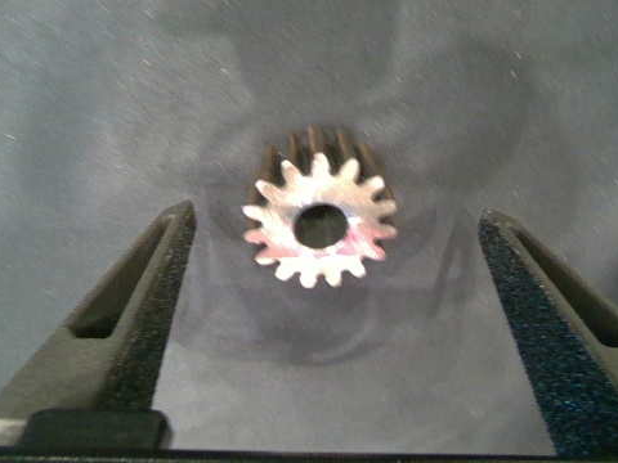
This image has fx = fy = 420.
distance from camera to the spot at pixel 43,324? ~15.8 cm
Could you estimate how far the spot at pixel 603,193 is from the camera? ~14.2 cm
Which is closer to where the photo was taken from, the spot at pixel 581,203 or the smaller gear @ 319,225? the smaller gear @ 319,225
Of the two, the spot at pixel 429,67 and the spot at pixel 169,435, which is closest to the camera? the spot at pixel 169,435
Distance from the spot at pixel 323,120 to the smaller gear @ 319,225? ~3.2 cm
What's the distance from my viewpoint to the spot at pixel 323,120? ~12.3 cm
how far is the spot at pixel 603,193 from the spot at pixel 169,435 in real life ~15.1 cm
